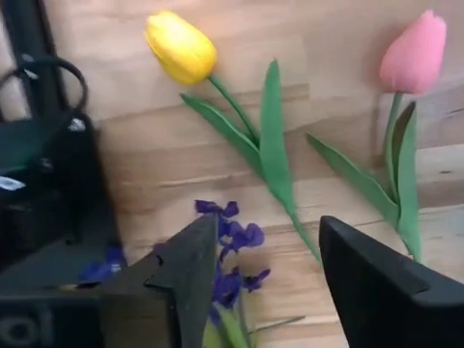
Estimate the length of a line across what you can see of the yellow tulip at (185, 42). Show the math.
Real span ≈ 3.1 cm
Edge pixels: (158, 60), (201, 32)
Apparent span = √((201 − 158)² + (60 − 32)²) = 51 px
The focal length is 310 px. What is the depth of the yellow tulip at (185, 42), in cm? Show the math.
Depth = focal length × real span / apparent span = 310 × 3.1 / 51 = 18.8 cm
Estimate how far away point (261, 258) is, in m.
0.242
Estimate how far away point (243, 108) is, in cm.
21.8
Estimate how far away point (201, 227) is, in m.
0.092
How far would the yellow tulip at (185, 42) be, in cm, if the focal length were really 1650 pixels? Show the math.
Depth = focal length × real span / apparent span = 1650 × 3.1 / 51 = 100.3 cm
